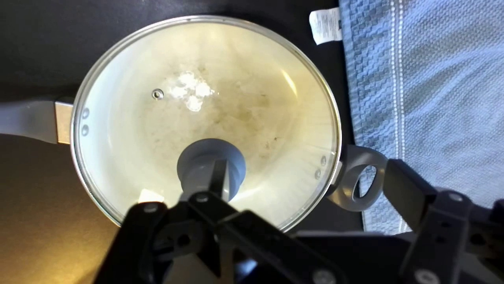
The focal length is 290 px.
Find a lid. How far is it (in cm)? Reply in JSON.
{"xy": [203, 78], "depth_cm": 32.4}
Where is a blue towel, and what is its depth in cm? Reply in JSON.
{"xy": [424, 44], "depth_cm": 33.3}
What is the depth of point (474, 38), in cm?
33.6
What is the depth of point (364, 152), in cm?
32.2
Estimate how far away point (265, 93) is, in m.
0.34
